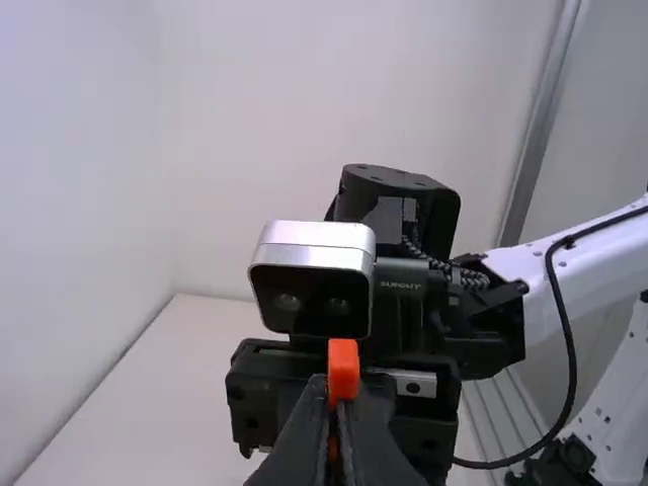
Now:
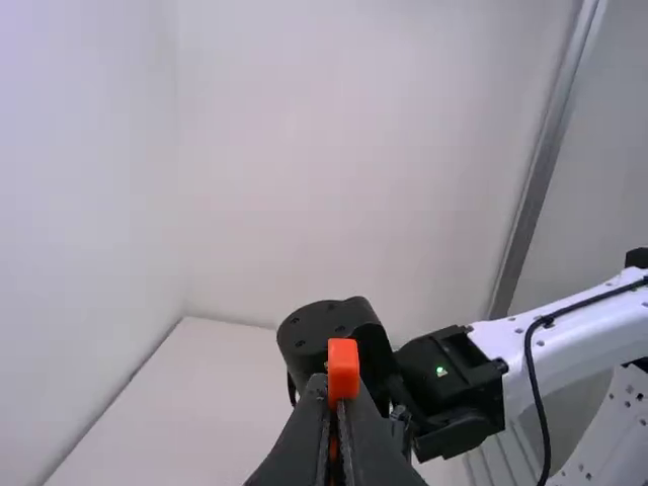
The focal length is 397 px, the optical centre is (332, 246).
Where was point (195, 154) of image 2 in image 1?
[176, 121]
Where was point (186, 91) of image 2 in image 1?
[162, 52]
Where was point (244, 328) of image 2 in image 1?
[237, 305]
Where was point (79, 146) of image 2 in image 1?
[43, 102]
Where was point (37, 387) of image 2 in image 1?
[13, 366]
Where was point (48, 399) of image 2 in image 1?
[26, 380]
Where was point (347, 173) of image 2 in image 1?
[338, 135]
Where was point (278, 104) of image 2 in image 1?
[262, 63]
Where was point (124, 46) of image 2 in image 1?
out of view
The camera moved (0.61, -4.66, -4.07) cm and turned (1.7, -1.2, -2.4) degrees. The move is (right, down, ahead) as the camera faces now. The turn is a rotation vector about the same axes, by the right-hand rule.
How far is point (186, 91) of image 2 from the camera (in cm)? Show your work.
Match in image 1: (162, 52)
Lens distortion: small
Without the rotation = (162, 52) rotated by (-1.7, 1.2, 2.4) degrees = (182, 61)
Disparity in y = 61 - 91 = -30 px
Pixels from centre = 61 - 246 = -185 px
Depth = (focal length · move down - pixels from centre · move ahead) / disparity = (397 · (-4.66) - (-185) · (-4.07)) / (-30) = (-1850.02 - 752.95) / (-30) = -2602.97 / (-30) = 86.8 cm
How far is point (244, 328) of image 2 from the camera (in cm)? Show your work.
Match in image 1: (237, 305)
Lens distortion: small
Without the rotation = (237, 305) rotated by (-1.7, 1.2, 2.4) degrees = (243, 313)
Disparity in y = 313 - 328 = -15 px
Pixels from centre = 313 - 246 = 67 px
Depth = (focal length · move down - pixels from centre · move ahead) / disparity = (397 · (-4.66) - 67 · (-4.07)) / (-15) = (-1850.02 - (-272.69)) / (-15) = -1577.33 / (-15) = 105.2 cm
